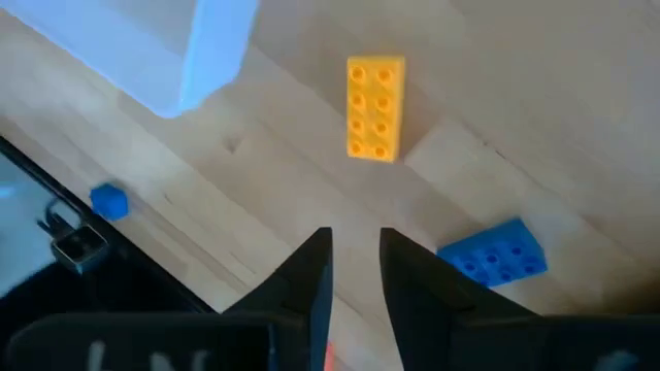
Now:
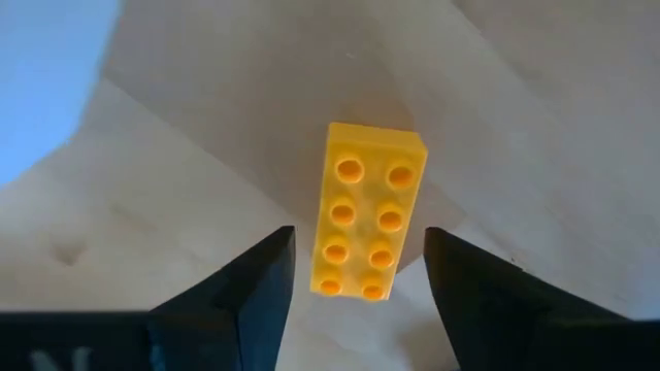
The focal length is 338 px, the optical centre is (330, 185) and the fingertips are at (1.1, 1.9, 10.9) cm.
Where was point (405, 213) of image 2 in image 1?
[391, 99]
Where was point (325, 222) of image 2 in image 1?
[349, 106]
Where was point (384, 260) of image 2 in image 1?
[383, 130]
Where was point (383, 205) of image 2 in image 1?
[378, 94]
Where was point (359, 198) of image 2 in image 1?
[364, 90]
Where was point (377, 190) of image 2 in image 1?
[373, 85]
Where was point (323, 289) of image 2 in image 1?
[351, 148]
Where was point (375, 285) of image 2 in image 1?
[381, 148]
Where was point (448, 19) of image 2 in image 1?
out of view
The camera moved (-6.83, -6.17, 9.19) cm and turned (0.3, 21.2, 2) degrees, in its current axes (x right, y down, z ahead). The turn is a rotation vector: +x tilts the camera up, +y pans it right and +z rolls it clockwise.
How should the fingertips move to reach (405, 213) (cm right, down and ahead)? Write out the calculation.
Same point in image 1: (391, 99)
Lens distortion: small
Without the rotation = (391, 99) rotated by (-0.3, -21.2, -2) degrees = (261, 101)
Disparity in x = 261 - 405 = -144 px
Pixels from centre = 261 - 330 = -69 px
Depth = (focal length · move right - pixels from centre · move ahead) / disparity = (338 · (-6.83) - (-69) · 9.19) / (-144) = (-2308.54 - (-634.11)) / (-144) = -1674.43 / (-144) = 11.6 cm
Right of the camera = (x - centre x) · depth / focal length = (405 - 330) · 11.6 / 338 = 2.6 cm
Down from the camera = (y - centre y) · depth / focal length = (213 - 185) · 11.6 / 338 = 1.0 cm
Offset = (right, down, depth) - fingertips = (2.6, 1.0, 11.6) - (1.1, 1.9, 10.9) = (1.5, -0.9, 0.7) cm
Is that point where the fingertips would close? maybe
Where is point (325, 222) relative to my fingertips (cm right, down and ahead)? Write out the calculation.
Same point in image 1: (349, 106)
Lens distortion: small
Without the rotation = (349, 106) rotated by (-0.3, -21.2, -2) degrees = (217, 106)
Disparity in y = 106 - 222 = -116 px
Pixels from centre = 106 - 185 = -79 px
Depth = (focal length · move down - pixels from centre · move ahead) / disparity = (338 · (-6.17) - (-79) · 9.19) / (-116) = (-2085.46 - (-726.01)) / (-116) = -1359.45 / (-116) = 11.7 cm
Right of the camera = (x - centre x) · depth / focal length = (325 - 330) · 11.7 / 338 = -0.2 cm
Down from the camera = (y - centre y) · depth / focal length = (222 - 185) · 11.7 / 338 = 1.3 cm
Offset = (right, down, depth) - fingertips = (-0.2, 1.3, 11.7) - (1.1, 1.9, 10.9) = (-1.3, -0.6, 0.8) cm
Is that point where the fingertips would close? maybe
